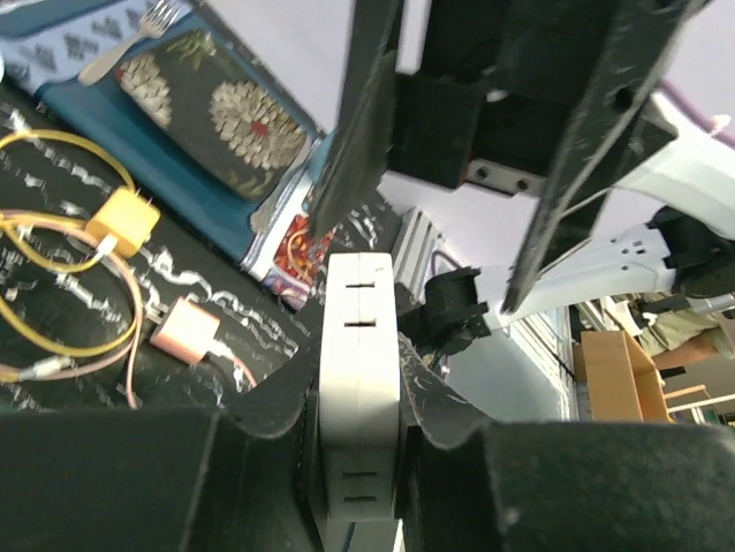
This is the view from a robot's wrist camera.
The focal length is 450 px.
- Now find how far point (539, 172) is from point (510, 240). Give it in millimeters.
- That's roughly 663 millimeters.
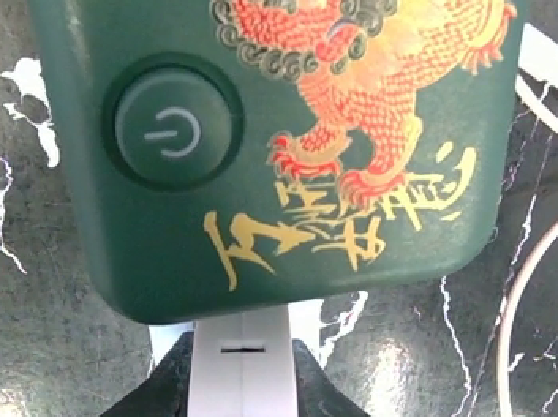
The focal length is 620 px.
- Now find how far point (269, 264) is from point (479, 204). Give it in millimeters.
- That's roughly 29 millimeters.
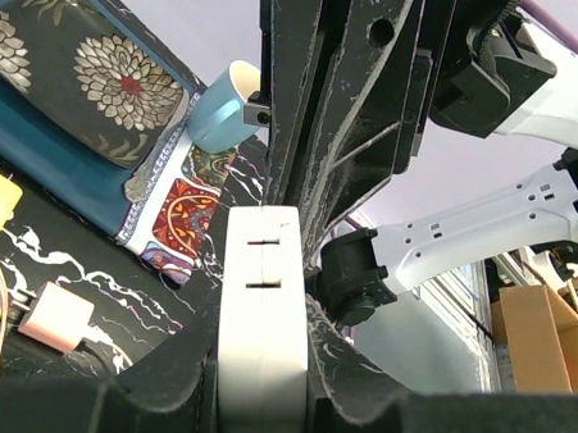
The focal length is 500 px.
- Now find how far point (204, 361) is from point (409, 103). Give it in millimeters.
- That's roughly 141 millimeters.
